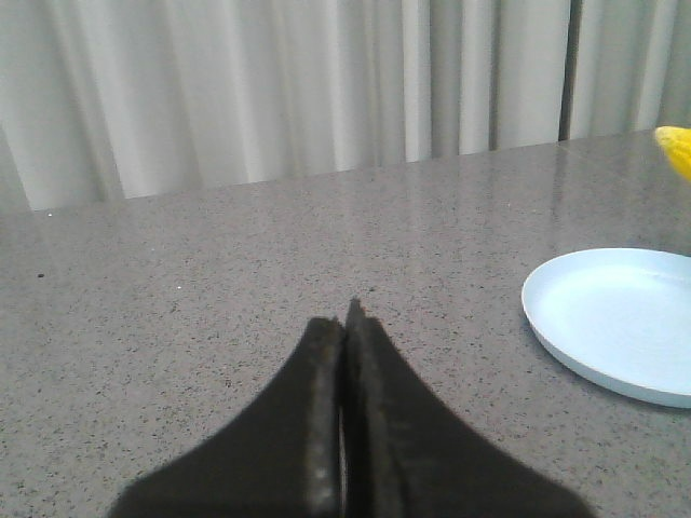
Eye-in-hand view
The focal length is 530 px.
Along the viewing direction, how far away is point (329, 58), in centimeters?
71.9 cm
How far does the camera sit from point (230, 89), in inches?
28.3 in
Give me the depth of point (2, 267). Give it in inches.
23.5 in
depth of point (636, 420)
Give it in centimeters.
32.5 cm
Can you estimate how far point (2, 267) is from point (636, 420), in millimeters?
627 mm
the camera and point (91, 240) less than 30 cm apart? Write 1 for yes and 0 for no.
0
